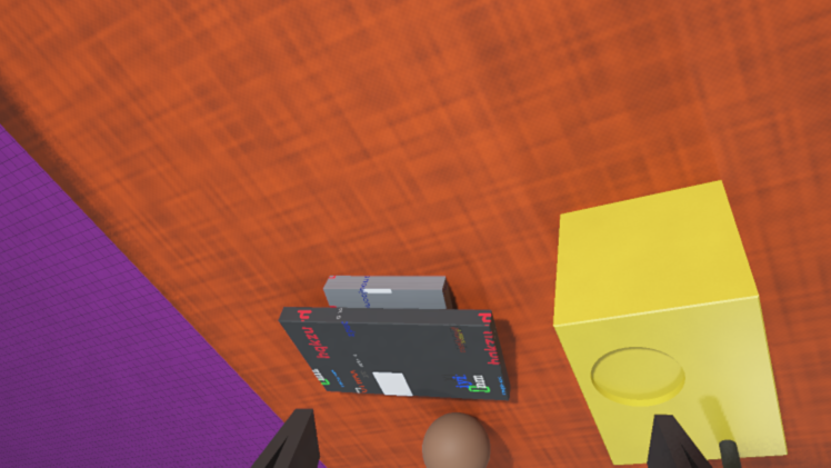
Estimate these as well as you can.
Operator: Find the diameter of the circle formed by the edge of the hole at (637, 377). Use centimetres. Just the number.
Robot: 3.6
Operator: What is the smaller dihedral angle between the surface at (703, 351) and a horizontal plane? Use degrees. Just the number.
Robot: 0
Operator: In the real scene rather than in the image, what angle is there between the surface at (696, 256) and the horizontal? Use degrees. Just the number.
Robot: 90
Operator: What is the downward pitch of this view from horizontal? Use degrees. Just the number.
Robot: 49
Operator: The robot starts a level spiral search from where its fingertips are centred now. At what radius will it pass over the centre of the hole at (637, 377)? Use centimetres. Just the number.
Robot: 10.5
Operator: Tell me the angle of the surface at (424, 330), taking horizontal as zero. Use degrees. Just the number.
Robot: 10
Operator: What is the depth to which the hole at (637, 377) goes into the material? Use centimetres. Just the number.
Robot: 0.3
